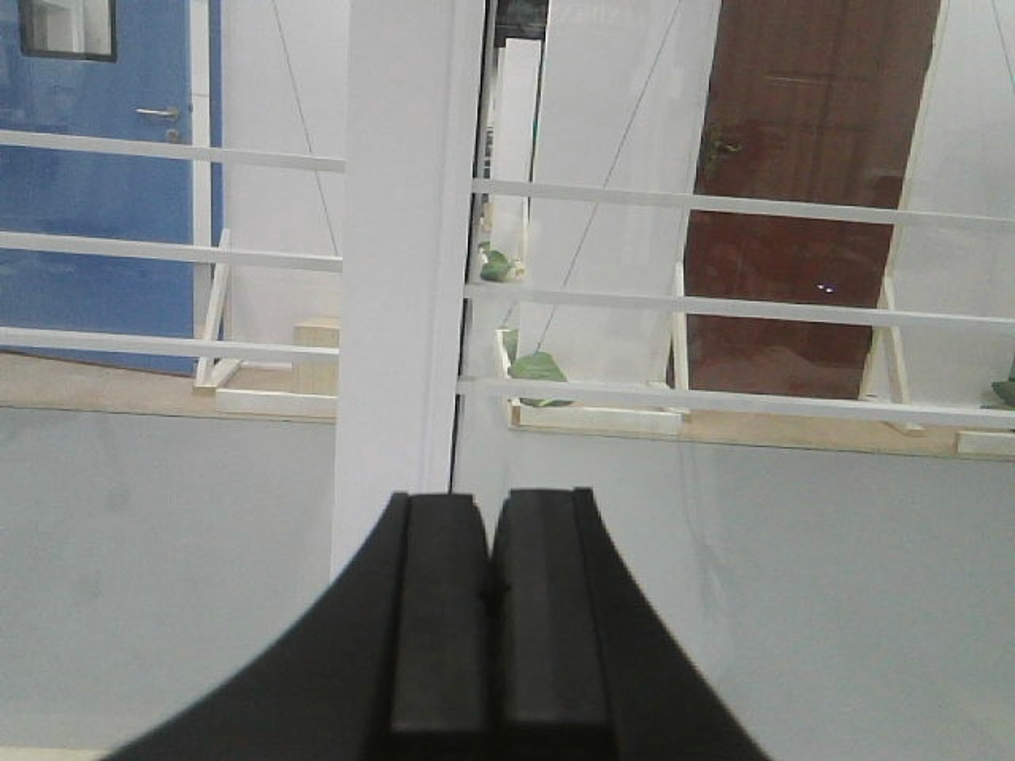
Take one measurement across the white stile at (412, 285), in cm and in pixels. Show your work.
True size ≈ 7.2 cm
Opposite edges: (344, 282), (462, 288)
Size in the image = √((462 − 344)² + (288 − 282)²) = 118 px
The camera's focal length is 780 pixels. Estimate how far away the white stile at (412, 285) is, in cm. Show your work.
Distance from the camera = focal length × true size ÷ size in the image = 780 × 7.2 ÷ 118 = 47.6 cm
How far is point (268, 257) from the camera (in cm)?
52.9
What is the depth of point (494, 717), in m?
0.074
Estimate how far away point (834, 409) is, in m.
0.551
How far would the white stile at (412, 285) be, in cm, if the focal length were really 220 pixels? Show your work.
Distance from the camera = focal length × true size ÷ size in the image = 220 × 7.2 ÷ 118 = 13.4 cm
